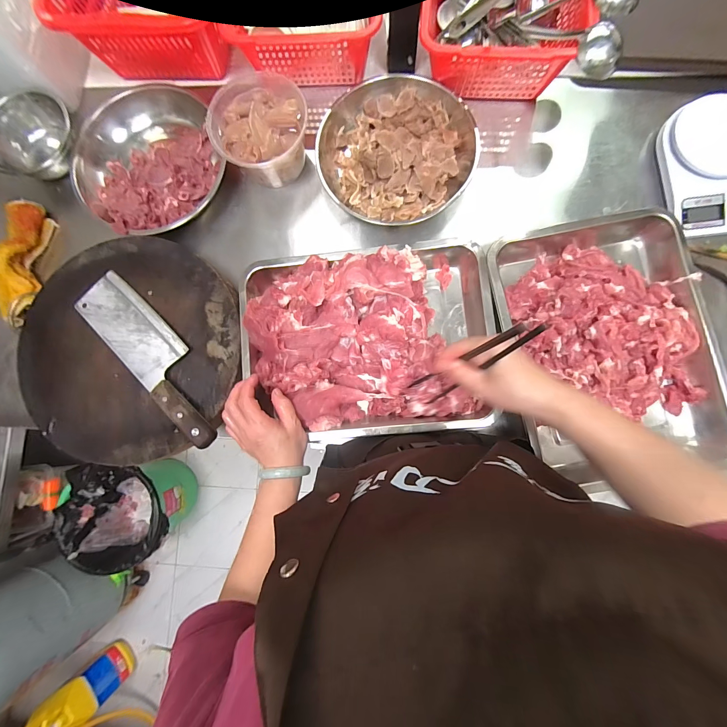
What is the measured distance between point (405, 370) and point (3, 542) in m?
1.220

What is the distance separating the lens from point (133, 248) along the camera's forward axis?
1.598ft

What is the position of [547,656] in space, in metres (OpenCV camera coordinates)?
(0.071, 0.113, 0.125)

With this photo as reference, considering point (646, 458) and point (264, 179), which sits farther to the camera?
point (264, 179)

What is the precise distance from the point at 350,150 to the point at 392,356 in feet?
1.117

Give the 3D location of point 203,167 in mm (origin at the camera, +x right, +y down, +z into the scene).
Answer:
(-258, -316, 522)

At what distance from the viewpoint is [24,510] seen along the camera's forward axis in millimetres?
973

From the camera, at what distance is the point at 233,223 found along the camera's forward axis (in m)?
0.535

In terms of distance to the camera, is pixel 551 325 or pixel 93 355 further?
pixel 93 355

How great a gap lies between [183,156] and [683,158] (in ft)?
2.438

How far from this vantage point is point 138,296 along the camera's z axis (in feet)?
1.562

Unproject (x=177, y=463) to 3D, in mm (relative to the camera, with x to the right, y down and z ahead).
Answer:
(-695, 373, 1209)

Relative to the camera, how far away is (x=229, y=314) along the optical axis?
47.2 cm

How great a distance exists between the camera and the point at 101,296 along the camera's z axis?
477 millimetres

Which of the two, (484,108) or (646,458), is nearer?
(646,458)

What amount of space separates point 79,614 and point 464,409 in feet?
4.060

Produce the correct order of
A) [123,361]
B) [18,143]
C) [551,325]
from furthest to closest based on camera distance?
1. [18,143]
2. [123,361]
3. [551,325]

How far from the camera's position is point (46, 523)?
100.1 cm

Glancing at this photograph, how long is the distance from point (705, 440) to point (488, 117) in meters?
0.579

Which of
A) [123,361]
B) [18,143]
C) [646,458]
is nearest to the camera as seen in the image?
[646,458]

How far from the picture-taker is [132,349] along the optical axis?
465 mm

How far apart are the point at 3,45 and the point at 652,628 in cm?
89.2

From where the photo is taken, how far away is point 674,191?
46.7 cm
